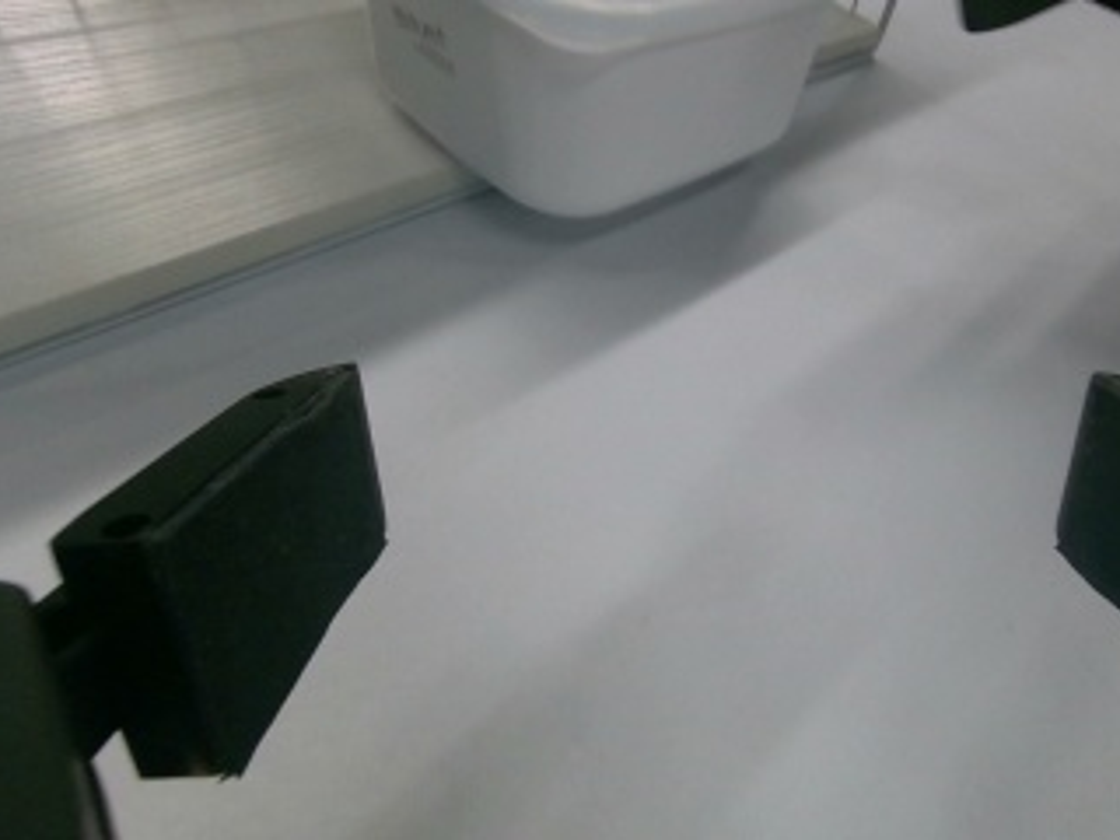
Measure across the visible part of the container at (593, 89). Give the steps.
Real size ≈ 12.4 cm
Edge pixels: (397, 108), (792, 108)
Size in the image = 792 − 397 = 395 px
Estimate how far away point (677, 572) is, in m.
0.171
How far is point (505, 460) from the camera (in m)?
0.182
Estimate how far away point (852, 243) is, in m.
0.269
